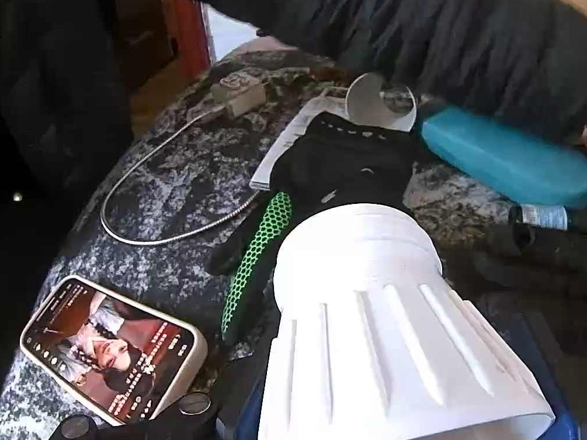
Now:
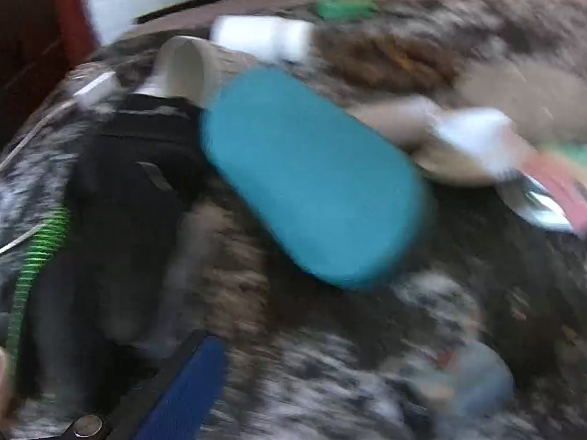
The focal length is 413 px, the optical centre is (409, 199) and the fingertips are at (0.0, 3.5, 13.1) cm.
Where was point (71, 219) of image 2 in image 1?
[291, 204]
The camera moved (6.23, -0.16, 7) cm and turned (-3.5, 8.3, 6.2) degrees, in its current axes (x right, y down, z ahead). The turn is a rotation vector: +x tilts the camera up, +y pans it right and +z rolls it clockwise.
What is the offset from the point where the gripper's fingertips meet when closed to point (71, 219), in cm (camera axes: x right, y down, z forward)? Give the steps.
Same point in image 1: (291, 204)
Lens distortion: too large to triangulate
Depth by eye ≈ 15.8 cm
Right of the camera ≈ -17.2 cm
Down from the camera ≈ 1.0 cm
From the fingertips = (right, down, depth) - fingertips = (-17.2, 1.0, 15.8) - (0.0, 3.5, 13.1) = (-17.2, -2.5, 2.7) cm
Between the fingers? no
